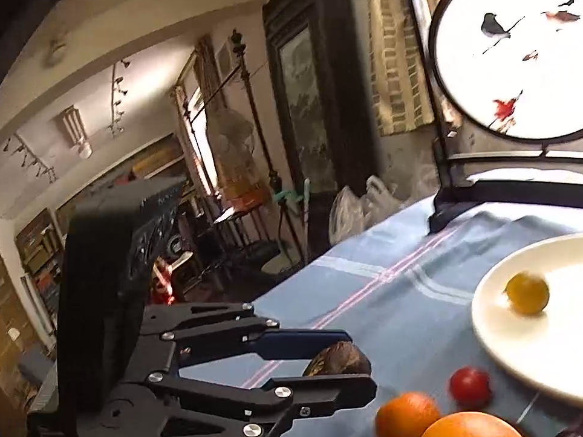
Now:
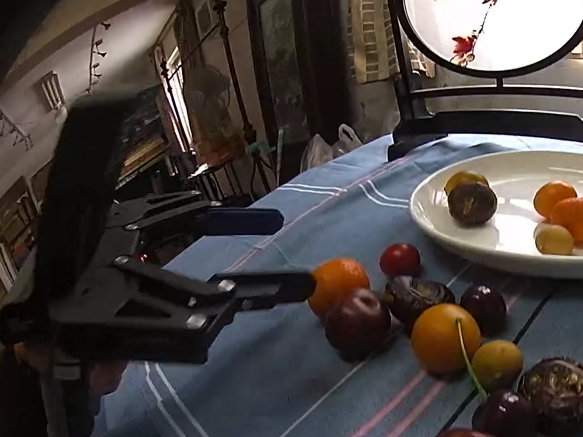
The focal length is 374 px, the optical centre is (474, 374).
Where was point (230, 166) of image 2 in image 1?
[256, 213]
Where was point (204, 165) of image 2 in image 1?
[230, 210]
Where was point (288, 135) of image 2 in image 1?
[314, 184]
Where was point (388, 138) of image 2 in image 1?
[427, 206]
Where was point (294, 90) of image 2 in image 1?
[319, 140]
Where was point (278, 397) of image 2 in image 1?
out of view
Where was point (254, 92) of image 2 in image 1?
[278, 140]
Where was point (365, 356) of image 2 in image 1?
out of view
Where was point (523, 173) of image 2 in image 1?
[580, 262]
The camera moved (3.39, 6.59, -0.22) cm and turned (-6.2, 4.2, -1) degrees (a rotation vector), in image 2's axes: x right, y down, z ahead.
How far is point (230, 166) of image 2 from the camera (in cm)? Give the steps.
Same point in image 1: (256, 213)
Lens distortion: too large to triangulate
Depth ≈ 208.5 cm
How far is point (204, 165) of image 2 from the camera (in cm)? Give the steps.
Same point in image 1: (230, 210)
Lens distortion: too large to triangulate
Depth ≈ 212.8 cm
